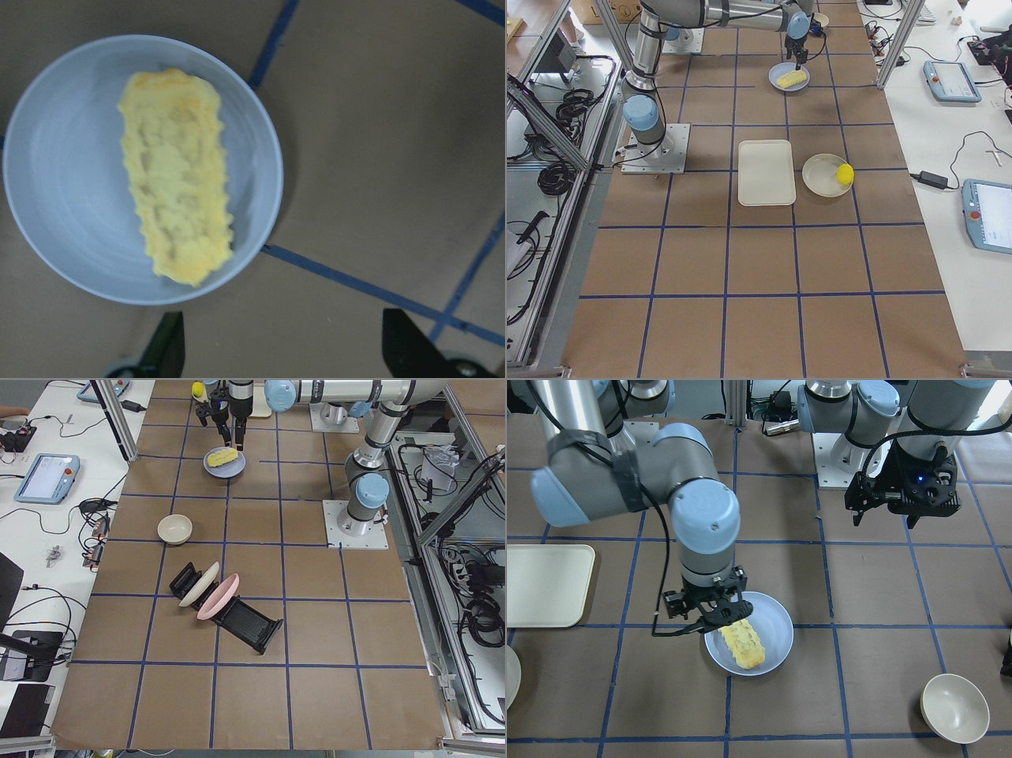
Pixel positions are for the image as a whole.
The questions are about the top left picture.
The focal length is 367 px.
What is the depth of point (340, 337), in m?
0.328
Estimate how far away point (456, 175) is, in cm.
29.8
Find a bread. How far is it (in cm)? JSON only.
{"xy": [177, 214], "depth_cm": 24.9}
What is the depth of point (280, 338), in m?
0.326
